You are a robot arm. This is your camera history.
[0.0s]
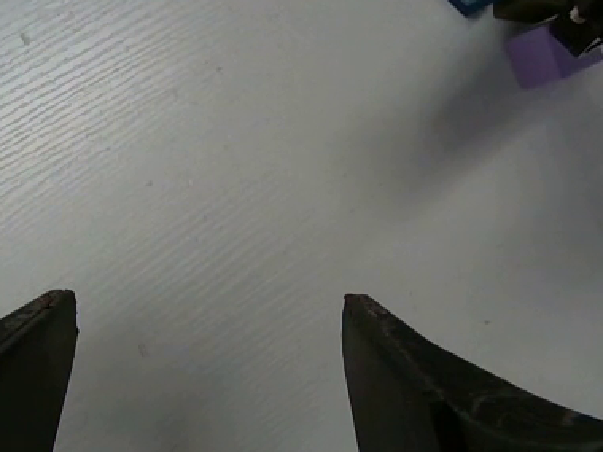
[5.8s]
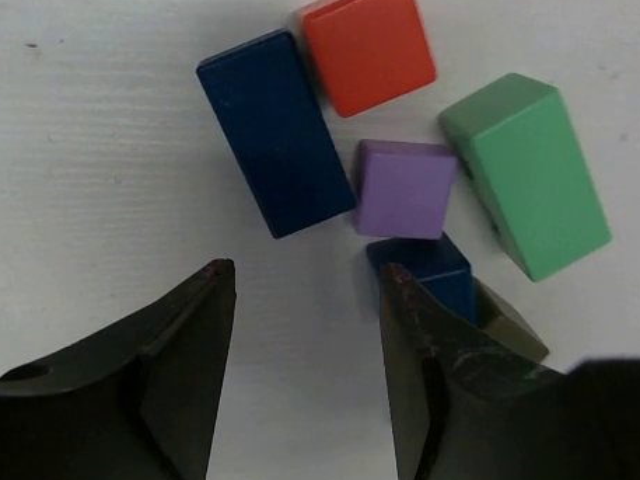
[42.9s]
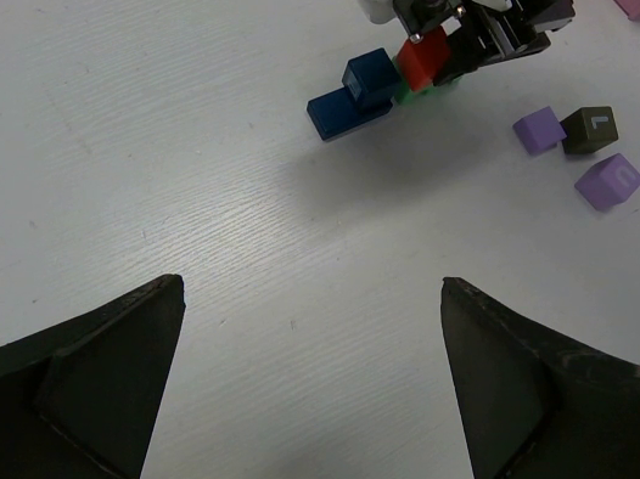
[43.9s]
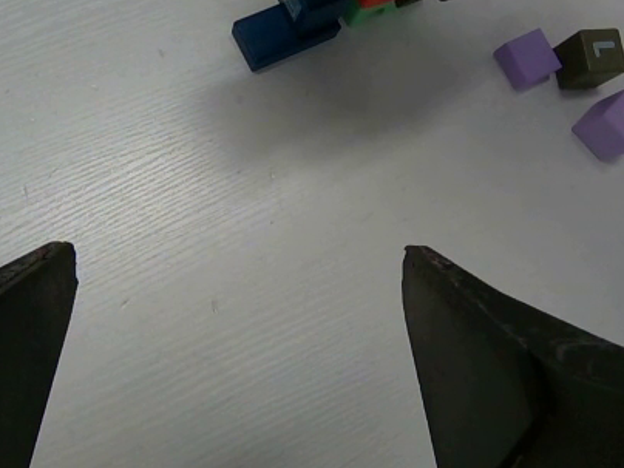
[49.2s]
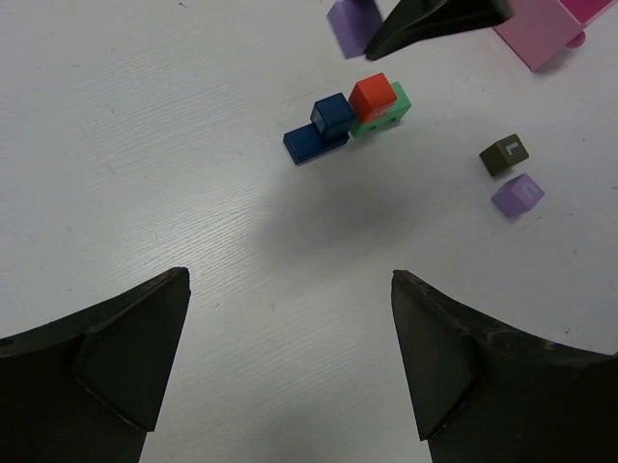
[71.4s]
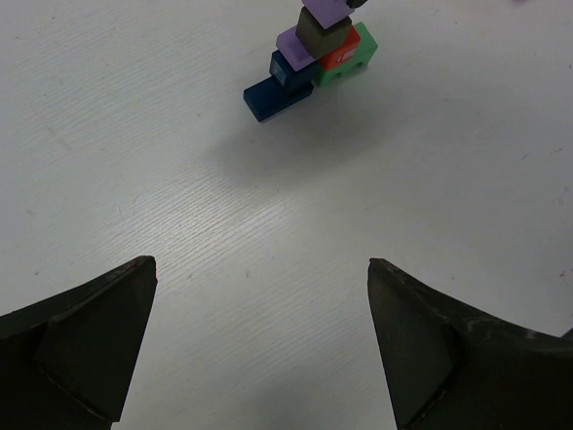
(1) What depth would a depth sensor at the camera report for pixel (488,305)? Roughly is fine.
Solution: 14 inches.
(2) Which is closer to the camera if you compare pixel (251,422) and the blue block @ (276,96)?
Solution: Pixel (251,422).
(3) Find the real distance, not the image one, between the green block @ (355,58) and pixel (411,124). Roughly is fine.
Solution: 3 inches.
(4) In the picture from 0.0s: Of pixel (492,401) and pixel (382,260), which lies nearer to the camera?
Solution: Pixel (492,401).
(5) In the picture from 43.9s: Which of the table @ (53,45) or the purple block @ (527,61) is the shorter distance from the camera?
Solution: The table.
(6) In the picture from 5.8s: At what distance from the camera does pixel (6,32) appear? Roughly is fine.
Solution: 6 inches.
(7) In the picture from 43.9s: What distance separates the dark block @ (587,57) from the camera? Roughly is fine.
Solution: 15 inches.
